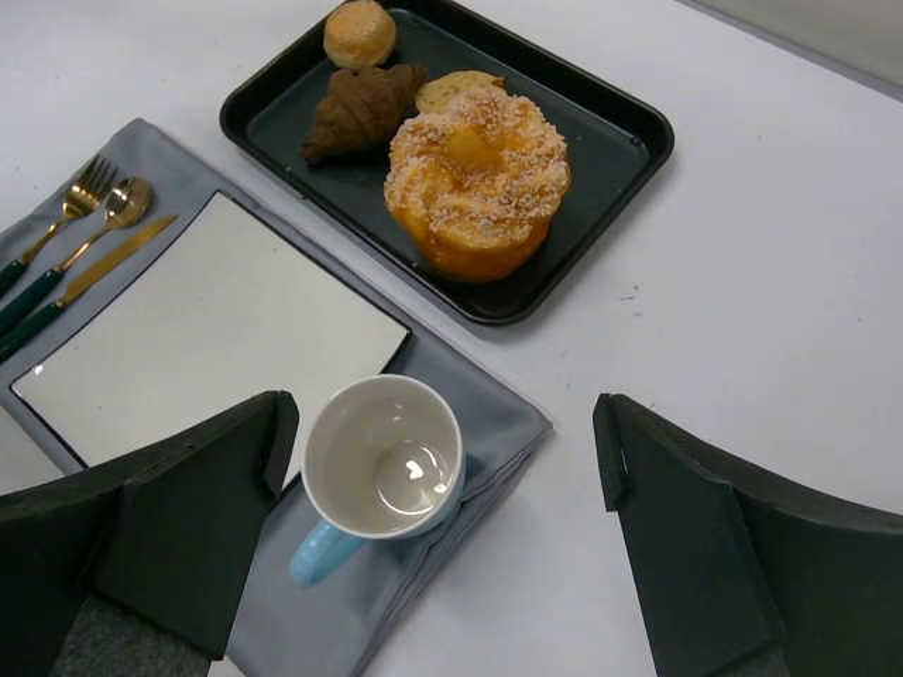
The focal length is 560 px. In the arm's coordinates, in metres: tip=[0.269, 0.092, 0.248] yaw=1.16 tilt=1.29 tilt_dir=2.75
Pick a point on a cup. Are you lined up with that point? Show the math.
Cup: at (384, 452)
Spot straight below the gripper: (479, 505)
Error right in the picture ≈ -0.060 m
Error up in the picture ≈ 0.032 m
Picture right, in the arm's axes = (cos(yaw), sin(yaw)) = (cos(1.16), sin(1.16)) = (0.399, 0.917)
Picture up, in the arm's axes = (-sin(yaw), cos(yaw)) = (-0.917, 0.399)
Move = error right × picture right + error up × picture up = -0.060 × (0.399, 0.917) + 0.032 × (-0.917, 0.399) = (-0.053, -0.042) m
Target = tip + move = (0.269, 0.092) + (-0.053, -0.042) = (0.216, 0.050) m
Distance to move = √((-0.053)² + (-0.042)²) = 0.068 m
Lined up (within 0.02 m)? 0.068 ≥ 0.02, so no
